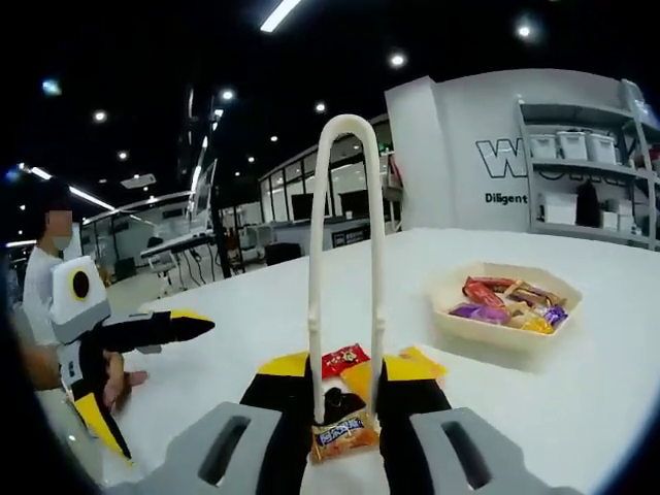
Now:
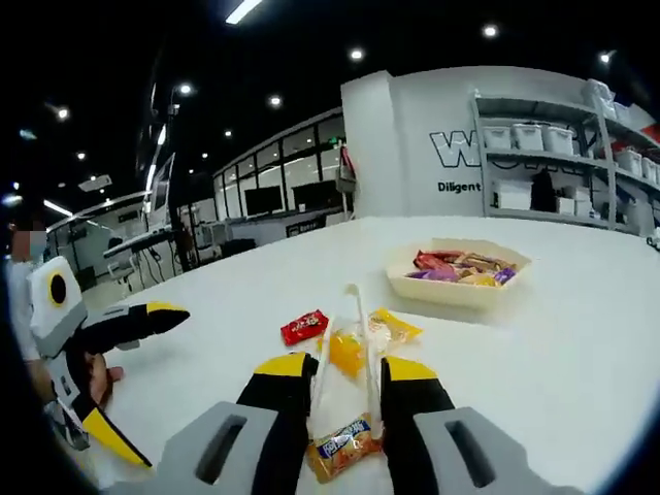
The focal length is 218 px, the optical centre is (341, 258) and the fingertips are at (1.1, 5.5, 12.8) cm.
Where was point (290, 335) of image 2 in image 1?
[324, 369]
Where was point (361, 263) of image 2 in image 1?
[405, 282]
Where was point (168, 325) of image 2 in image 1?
[191, 333]
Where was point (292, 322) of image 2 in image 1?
[327, 354]
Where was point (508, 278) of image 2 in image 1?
[559, 320]
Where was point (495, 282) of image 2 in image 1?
[545, 323]
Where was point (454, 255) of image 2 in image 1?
[504, 284]
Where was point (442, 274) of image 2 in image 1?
[492, 313]
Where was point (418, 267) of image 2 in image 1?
[466, 297]
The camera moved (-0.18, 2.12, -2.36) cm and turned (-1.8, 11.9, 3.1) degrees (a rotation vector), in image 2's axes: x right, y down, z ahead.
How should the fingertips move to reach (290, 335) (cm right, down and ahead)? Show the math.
Match in image 1: (324, 369)
Lens distortion: too large to triangulate
Depth by eye ≈ 18.2 cm
Right of the camera ≈ -4.6 cm
Down from the camera ≈ 6.9 cm
Offset = (right, down, depth) - fingertips = (-4.6, 6.9, 18.2) - (1.1, 5.5, 12.8) = (-5.7, 1.4, 5.4) cm
Between the fingers? no
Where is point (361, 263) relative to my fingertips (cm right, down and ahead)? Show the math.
Match in image 1: (405, 282)
Lens distortion: too large to triangulate
Depth by eye ≈ 38.1 cm
Right of the camera = (x - centre x) · depth / focal length = (361 - 341) · 38.1 / 218 = 3.5 cm
Down from the camera = (y - centre y) · depth / focal length = (263 - 258) · 38.1 / 218 = 0.9 cm
Offset = (right, down, depth) - fingertips = (3.5, 0.9, 38.1) - (1.1, 5.5, 12.8) = (2.4, -4.6, 25.3) cm
Between the fingers? no
